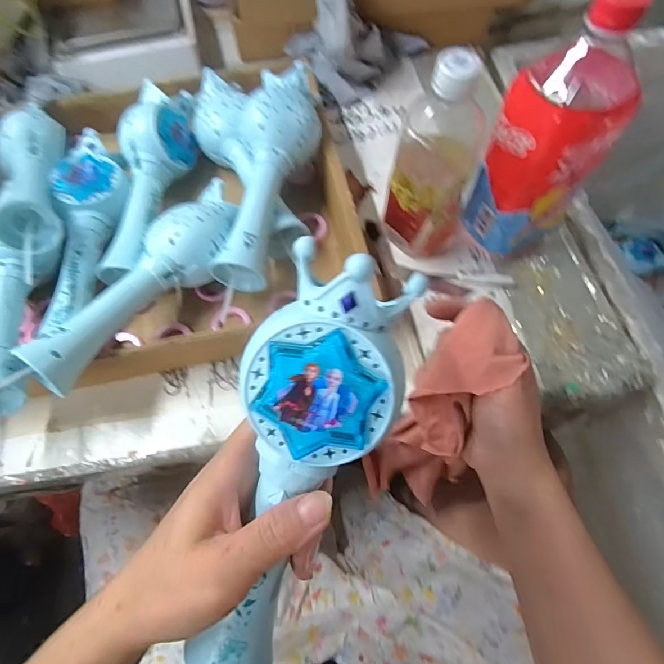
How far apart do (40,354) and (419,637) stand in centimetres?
40.8

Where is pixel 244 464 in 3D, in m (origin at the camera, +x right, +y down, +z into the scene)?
(-0.045, 0.067, 0.222)

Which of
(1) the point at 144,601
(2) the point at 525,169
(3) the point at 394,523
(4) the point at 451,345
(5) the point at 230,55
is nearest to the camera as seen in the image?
(1) the point at 144,601

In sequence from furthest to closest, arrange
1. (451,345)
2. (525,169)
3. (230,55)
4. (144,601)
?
1. (230,55)
2. (525,169)
3. (451,345)
4. (144,601)

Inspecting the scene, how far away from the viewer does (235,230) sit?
1.274 ft

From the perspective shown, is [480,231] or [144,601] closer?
[144,601]

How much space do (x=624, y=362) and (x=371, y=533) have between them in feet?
1.046

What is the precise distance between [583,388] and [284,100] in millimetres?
378

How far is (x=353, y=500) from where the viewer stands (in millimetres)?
604

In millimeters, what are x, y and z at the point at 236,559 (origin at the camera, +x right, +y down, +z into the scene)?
(-42, 99, 190)

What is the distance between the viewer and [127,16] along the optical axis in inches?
21.77

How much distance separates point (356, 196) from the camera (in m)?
0.489

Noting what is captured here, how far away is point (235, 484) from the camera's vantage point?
215mm

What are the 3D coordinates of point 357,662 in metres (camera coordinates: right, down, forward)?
(0.021, 0.286, 0.386)

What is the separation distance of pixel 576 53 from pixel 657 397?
11.56 inches

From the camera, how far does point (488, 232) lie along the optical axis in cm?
43.0

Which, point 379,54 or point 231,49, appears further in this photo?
point 231,49

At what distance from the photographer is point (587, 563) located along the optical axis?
286mm

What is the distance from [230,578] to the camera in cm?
18.8

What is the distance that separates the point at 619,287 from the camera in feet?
1.484

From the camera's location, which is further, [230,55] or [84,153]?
[230,55]

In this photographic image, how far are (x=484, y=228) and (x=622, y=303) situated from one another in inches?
6.12

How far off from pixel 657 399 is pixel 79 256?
53.9cm
